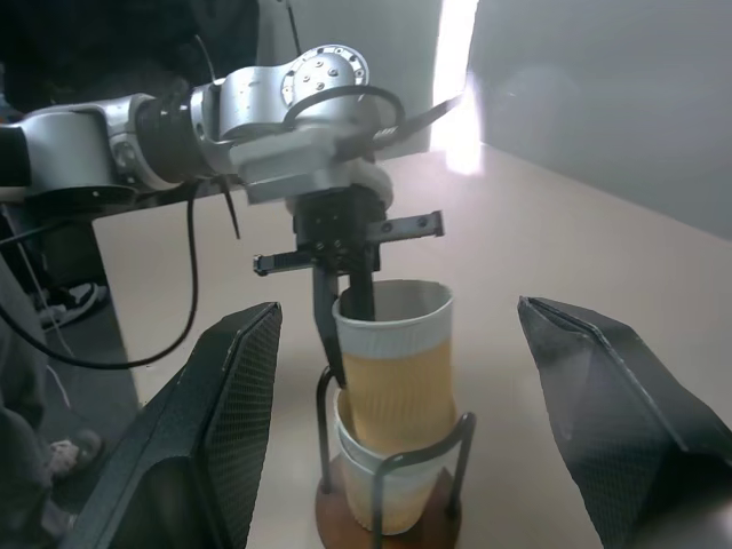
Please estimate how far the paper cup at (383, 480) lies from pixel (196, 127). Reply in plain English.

The paper cup at (383, 480) and pixel (196, 127) are 23.7 cm apart.

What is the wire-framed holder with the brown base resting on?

It is resting on a pale, light-coloured tabletop.

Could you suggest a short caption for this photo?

Robot arm stacking paper cups

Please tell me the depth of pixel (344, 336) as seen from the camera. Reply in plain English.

The range from the camera to pixel (344, 336) is 22.9 cm.

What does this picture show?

A silver robot arm with a black gripper holds a tan and white paper cup partly inside another cup in a wire holder on a pale table, seen between two dark gripper fingers.

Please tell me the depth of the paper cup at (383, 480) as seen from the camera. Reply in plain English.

From the lens, the paper cup at (383, 480) is about 24.1 cm away.

